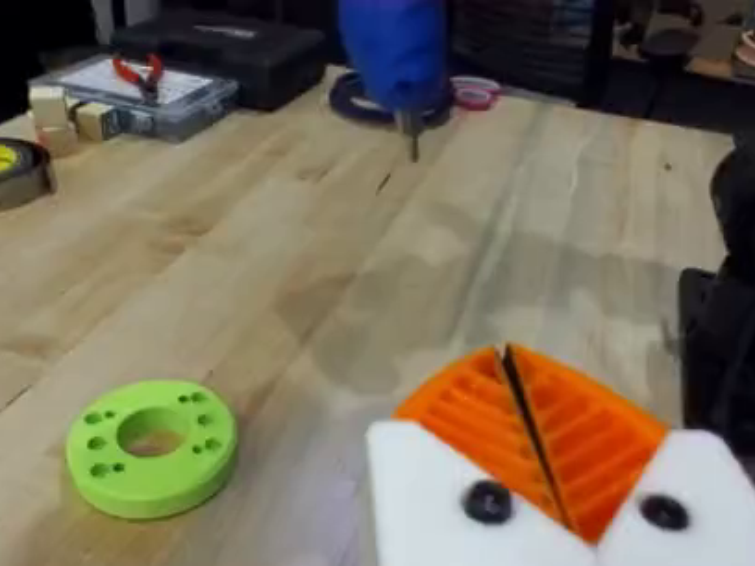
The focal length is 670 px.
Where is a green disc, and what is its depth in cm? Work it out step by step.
Pixel: (150, 441)
Edges: (67, 450), (235, 450)
Apparent size = 235 − 67 = 168 px
Physical size ≈ 8.6 cm
Depth = focal length × physical size ÷ apparent size = 670 × 8.6 ÷ 168 = 34.3 cm
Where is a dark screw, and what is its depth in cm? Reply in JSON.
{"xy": [487, 505], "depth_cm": 13.3}
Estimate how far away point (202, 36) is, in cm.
83.5
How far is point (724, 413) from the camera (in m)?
0.40
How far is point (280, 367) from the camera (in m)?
0.44
